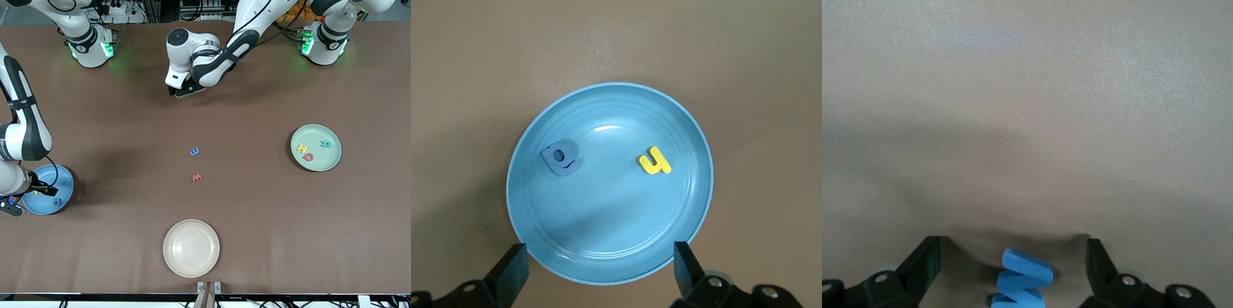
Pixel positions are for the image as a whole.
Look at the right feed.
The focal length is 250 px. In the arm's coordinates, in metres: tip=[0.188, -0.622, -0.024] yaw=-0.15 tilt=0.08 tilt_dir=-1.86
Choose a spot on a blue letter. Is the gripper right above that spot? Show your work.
Blue letter: at (1024, 276)
Where the gripper would land: (1013, 250)
Error right in the image: about 0.008 m
Error up in the image: about 0.001 m
Image right, in the arm's axes = (cos(yaw), sin(yaw)) = (cos(-0.15), sin(-0.15)) = (0.989, -0.149)
Image up, in the arm's axes = (-sin(yaw), cos(yaw)) = (0.149, 0.989)
Move = error right * image right + error up * image up = 0.008 * (0.989, -0.149) + 0.001 * (0.149, 0.989) = (0.008, 0.000) m
New position = tip + move = (0.188, -0.622) + (0.008, 0.000) = (0.196, -0.622) m
Distance to move = sqrt(0.008^2 + 0.000^2) = 0.008 m
Lined up (within 0.02 m)? 0.008 < 0.02, so yes
